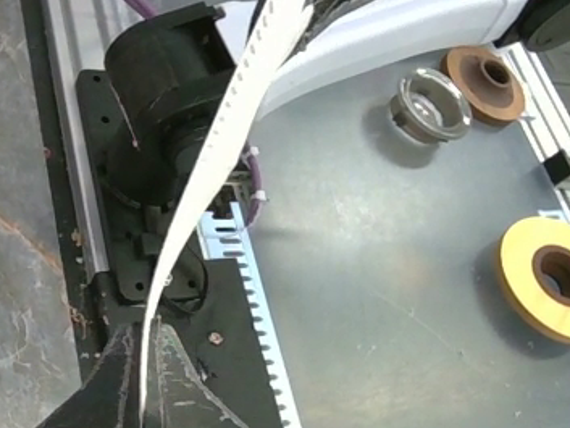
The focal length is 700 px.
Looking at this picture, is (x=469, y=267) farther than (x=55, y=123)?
Yes

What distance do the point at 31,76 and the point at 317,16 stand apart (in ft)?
1.41

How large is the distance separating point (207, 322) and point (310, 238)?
0.13m

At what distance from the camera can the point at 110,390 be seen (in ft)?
0.33

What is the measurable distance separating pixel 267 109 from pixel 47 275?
18.1 cm

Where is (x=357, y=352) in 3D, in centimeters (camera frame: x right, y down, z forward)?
(5.2, 10.6, 54.4)

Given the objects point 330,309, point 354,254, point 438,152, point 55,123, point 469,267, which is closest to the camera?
point 55,123

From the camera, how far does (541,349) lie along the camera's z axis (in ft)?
2.12

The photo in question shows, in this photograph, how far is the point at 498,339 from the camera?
625 millimetres

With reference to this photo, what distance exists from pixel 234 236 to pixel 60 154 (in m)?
0.15

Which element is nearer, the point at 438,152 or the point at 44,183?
the point at 44,183

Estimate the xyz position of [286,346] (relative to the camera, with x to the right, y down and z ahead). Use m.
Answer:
(-0.001, 0.097, 0.516)

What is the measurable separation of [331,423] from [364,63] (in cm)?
24.7

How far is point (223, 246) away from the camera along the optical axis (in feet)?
1.75

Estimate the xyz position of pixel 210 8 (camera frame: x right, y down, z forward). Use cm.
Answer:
(-4.6, -12.3, 42.4)

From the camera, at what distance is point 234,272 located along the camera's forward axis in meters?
0.52

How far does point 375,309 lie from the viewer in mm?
575

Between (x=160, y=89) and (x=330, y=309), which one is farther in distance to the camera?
(x=330, y=309)

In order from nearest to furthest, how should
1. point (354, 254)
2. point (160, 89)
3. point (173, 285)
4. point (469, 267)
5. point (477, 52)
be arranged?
point (160, 89) → point (173, 285) → point (354, 254) → point (469, 267) → point (477, 52)

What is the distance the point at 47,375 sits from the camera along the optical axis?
0.41m

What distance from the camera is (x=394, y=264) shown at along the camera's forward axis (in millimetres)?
611

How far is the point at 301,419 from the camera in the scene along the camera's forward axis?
19.36 inches

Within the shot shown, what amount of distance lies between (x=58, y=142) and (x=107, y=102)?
0.05m
